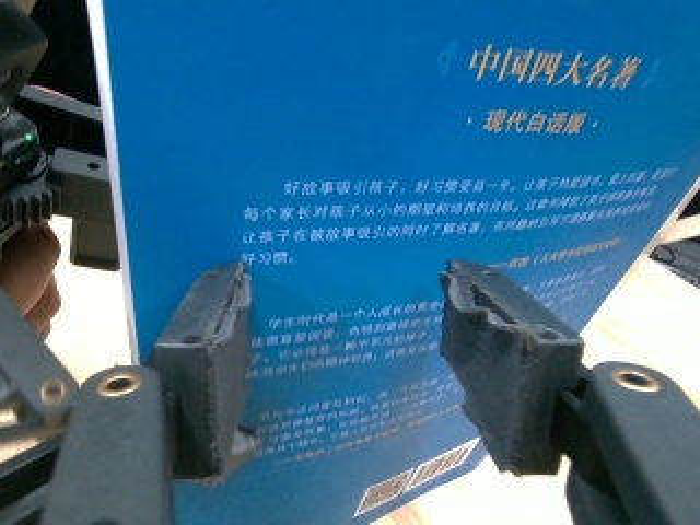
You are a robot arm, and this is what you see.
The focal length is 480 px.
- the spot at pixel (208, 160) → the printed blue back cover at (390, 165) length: 4.1 cm
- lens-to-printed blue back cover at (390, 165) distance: 10.8 cm
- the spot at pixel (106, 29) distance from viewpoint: 7.0 cm
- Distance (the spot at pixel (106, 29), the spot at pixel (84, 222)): 9.1 cm
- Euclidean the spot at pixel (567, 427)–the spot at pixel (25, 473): 7.5 cm
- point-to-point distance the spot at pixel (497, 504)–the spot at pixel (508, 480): 1.8 cm
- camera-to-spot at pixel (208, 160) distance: 8.9 cm
